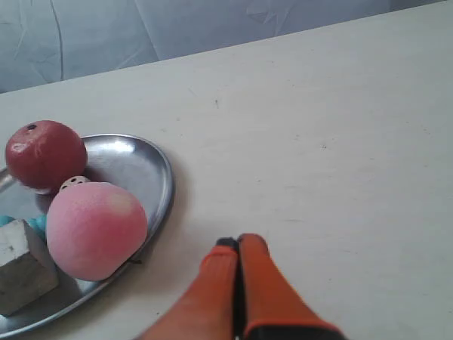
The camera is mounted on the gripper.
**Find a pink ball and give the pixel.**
(x=95, y=229)

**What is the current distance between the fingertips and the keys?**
I can't see the keys here.

